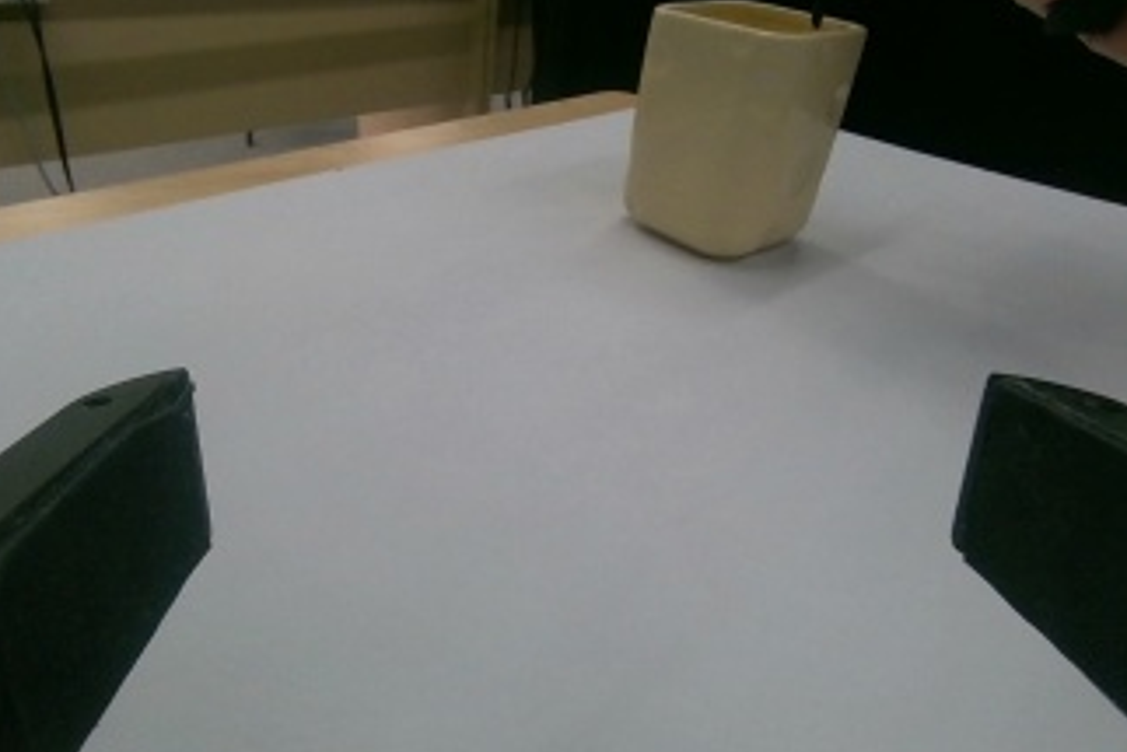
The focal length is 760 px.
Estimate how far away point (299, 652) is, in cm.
18.9
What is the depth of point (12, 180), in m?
1.39
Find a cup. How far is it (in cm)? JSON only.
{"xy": [743, 78], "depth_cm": 34.1}
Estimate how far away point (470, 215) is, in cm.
42.6
